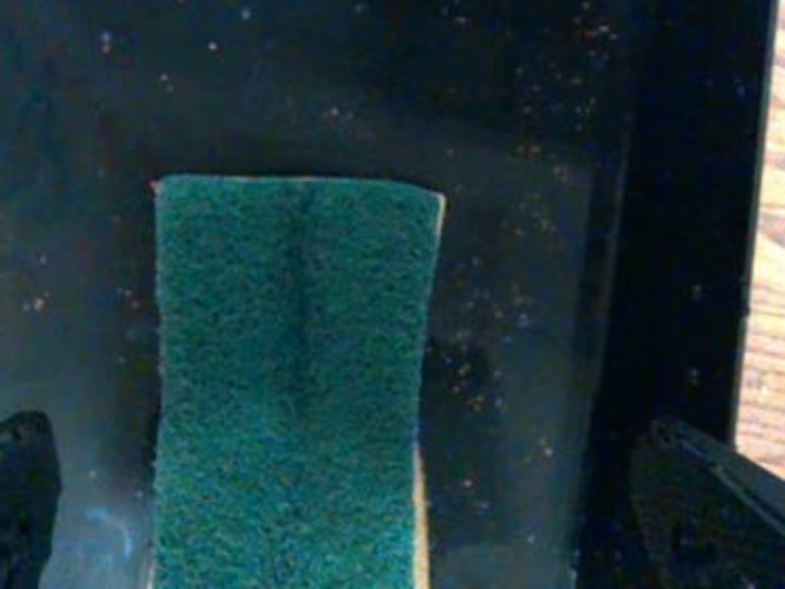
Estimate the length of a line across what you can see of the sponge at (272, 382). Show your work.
Actual size ≈ 5.3 cm
Endpoints: (164, 382), (419, 383)
Size in the image = √((419 - 164)² + (383 - 382)²) = 255 px
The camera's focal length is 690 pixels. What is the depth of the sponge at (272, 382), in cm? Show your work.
Depth = focal length · actual size / size in the image = 690 · 5.3 / 255 = 14.3 cm
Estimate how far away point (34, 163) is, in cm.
15.1
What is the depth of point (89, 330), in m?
0.147
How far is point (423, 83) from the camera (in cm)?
15.7
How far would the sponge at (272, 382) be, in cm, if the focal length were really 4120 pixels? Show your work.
Depth = focal length · actual size / size in the image = 4120 · 5.3 / 255 = 85.6 cm
